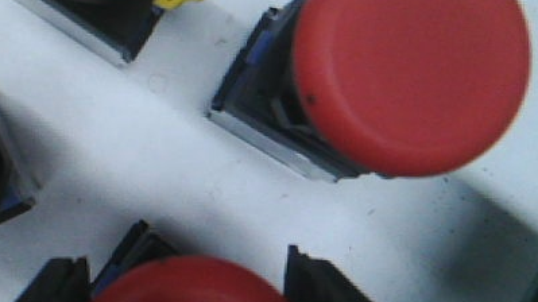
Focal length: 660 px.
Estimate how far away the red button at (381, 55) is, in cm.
10.7
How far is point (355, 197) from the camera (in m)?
0.180
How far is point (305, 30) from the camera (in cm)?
10.4
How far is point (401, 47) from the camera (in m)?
0.104
